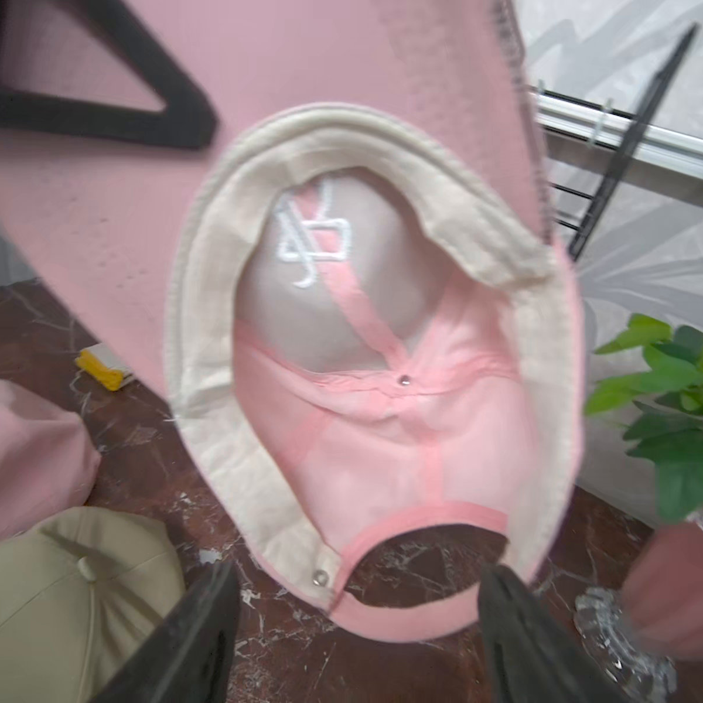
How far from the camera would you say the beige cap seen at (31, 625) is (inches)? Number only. 8.5
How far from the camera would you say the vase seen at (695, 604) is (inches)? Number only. 11.7
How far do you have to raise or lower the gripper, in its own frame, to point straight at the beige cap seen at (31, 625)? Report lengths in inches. down: 5.3
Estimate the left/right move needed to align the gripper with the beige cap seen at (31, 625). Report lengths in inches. left: 7.1
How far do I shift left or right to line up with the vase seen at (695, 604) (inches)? right: 10.0
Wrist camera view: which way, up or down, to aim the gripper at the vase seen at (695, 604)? down
